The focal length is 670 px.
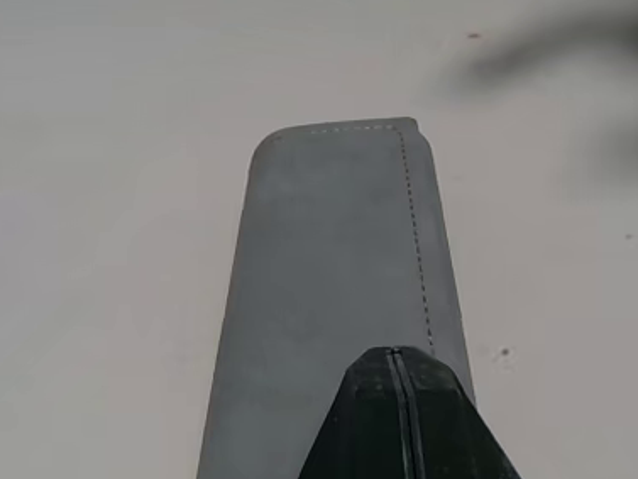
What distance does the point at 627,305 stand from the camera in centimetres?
17.3

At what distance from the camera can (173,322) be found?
189mm

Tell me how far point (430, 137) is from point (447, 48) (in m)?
0.077

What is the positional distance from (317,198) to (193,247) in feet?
0.207

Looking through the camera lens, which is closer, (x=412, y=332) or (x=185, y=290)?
(x=412, y=332)

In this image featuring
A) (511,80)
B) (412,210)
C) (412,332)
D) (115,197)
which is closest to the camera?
(412,332)

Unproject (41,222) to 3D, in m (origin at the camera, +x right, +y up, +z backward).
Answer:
(-0.098, 0.006, -0.237)

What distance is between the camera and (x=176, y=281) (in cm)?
20.3

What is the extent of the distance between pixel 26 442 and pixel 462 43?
0.245 meters

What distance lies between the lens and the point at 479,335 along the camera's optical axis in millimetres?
171

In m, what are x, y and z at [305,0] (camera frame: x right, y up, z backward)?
(-0.007, 0.130, -0.373)

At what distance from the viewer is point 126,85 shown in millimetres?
317

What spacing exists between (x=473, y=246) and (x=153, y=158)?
13.2cm

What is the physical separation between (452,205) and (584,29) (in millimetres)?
144

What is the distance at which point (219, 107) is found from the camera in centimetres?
28.8

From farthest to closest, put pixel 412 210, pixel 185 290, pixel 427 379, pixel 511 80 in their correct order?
pixel 511 80 → pixel 185 290 → pixel 412 210 → pixel 427 379

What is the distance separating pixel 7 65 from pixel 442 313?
305 millimetres

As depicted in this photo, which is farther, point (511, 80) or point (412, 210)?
point (511, 80)

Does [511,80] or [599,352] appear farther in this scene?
[511,80]

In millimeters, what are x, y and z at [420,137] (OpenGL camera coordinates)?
(29, 28, -190)

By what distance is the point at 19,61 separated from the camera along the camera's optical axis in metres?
0.356

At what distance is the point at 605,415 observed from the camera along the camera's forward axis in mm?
148

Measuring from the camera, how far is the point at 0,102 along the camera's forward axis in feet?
1.045
